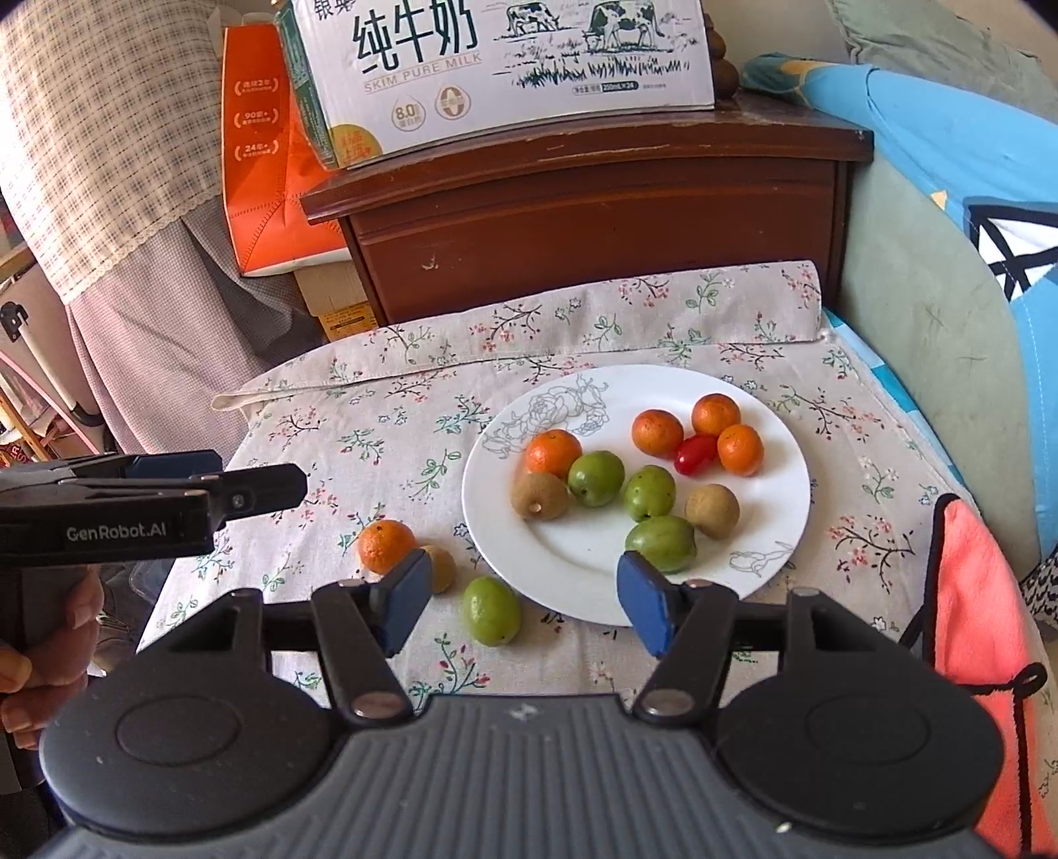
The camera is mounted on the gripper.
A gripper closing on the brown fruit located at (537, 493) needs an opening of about 32 millimetres.
